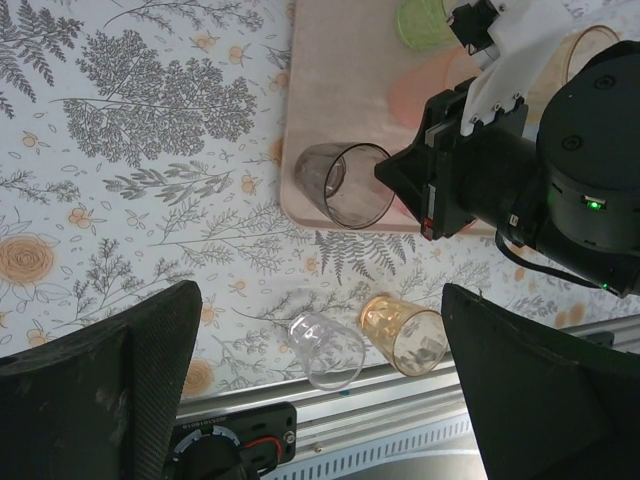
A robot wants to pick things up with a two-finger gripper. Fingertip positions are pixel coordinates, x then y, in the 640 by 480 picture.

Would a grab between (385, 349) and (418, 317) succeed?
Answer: No

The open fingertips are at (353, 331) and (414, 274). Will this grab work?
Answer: No

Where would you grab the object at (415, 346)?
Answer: [[381, 367], [424, 297]]

